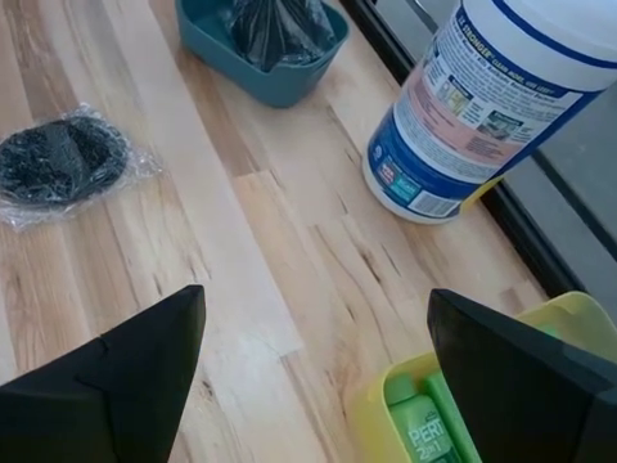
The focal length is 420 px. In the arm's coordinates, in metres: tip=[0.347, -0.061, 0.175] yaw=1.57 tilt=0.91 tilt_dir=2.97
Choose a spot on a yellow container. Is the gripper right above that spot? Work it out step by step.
Yellow container: pixel (573, 315)
Where the gripper would land: (231, 408)
Offset right in the picture ≈ 0.233 m
Offset up in the picture ≈ 0.060 m
Picture right, in the arm's axes = (cos(yaw), sin(yaw)) = (cos(1.57), sin(1.57)) = (0.001, 1.000)
Picture up, in the arm's axes = (-sin(yaw), cos(yaw)) = (-1.000, 0.001)
Move = offset right · picture right + offset up · picture up = 0.233 · (0.001, 1.000) + 0.060 · (-1.000, 0.001) = (-0.060, 0.233) m
Target = tip + move = (0.347, -0.061) + (-0.060, 0.233) = (0.287, 0.172) m
Distance to move = √((-0.060)² + 0.233²) = 0.241 m
Lined up (within 0.02 m)? 0.241 ≥ 0.02, so no
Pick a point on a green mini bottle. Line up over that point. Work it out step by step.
Green mini bottle: pixel (419, 423)
Where the gripper would land: (231, 408)
Offset right in the picture ≈ 0.122 m
Offset up in the picture ≈ -0.009 m
Picture right, in the arm's axes = (cos(yaw), sin(yaw)) = (cos(1.57), sin(1.57)) = (0.001, 1.000)
Picture up, in the arm's axes = (-sin(yaw), cos(yaw)) = (-1.000, 0.001)
Move = offset right · picture right + offset up · picture up = 0.122 · (0.001, 1.000) + (-0.009) · (-1.000, 0.001) = (0.009, 0.122) m
Target = tip + move = (0.347, -0.061) + (0.009, 0.122) = (0.356, 0.061) m
Distance to move = √(0.009² + 0.122²) = 0.122 m
Lined up to begin with (within 0.02 m)? 0.122 ≥ 0.02, so no
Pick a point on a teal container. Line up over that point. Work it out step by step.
Teal container: pixel (282, 85)
Where the gripper would land: (231, 408)
Offset right in the picture ≈ 0.025 m
Offset up in the picture ≈ 0.260 m
Picture right, in the arm's axes = (cos(yaw), sin(yaw)) = (cos(1.57), sin(1.57)) = (0.001, 1.000)
Picture up, in the arm's axes = (-sin(yaw), cos(yaw)) = (-1.000, 0.001)
Move = offset right · picture right + offset up · picture up = 0.025 · (0.001, 1.000) + 0.260 · (-1.000, 0.001) = (-0.260, 0.025) m
Target = tip + move = (0.347, -0.061) + (-0.260, 0.025) = (0.087, -0.036) m
Distance to move = √((-0.260)² + 0.025²) = 0.261 m
Lined up to begin with (within 0.02 m)? 0.261 ≥ 0.02, so no
